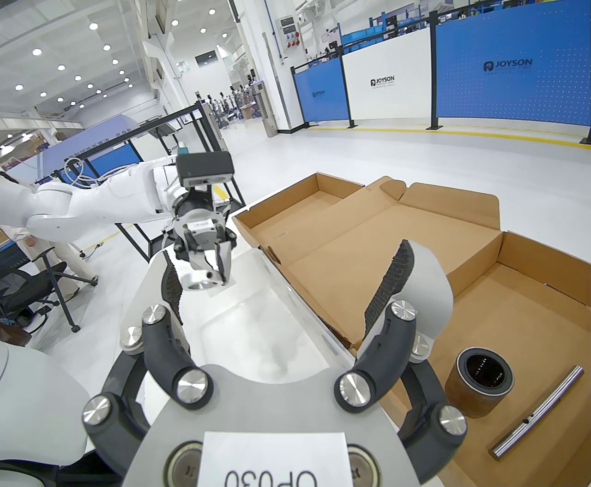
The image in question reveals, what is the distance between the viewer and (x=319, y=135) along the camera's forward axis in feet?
12.725

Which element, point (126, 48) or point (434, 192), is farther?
point (126, 48)

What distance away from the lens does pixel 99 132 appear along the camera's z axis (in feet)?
9.972

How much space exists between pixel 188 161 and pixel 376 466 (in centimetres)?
29.0

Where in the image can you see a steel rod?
(538, 415)

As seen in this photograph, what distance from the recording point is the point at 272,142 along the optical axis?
4.496 metres

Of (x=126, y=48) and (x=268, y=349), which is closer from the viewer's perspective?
(x=268, y=349)

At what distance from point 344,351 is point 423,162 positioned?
2.427 meters

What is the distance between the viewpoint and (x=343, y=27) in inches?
168.57

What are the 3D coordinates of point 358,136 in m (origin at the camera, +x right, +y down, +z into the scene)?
(1.142, -1.508, 3.221)

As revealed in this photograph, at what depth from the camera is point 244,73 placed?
518.1 cm

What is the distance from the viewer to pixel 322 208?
2.215 ft

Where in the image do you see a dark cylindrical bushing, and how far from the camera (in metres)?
(482, 380), 0.220 metres

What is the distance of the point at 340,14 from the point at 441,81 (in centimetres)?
328.4

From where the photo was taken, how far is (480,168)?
5.636 ft

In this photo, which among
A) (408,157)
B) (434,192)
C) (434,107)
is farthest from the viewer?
(434,107)

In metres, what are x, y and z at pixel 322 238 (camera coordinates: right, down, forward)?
(0.087, 0.000, 0.484)

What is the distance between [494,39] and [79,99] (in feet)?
24.301

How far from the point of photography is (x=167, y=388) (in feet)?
0.206
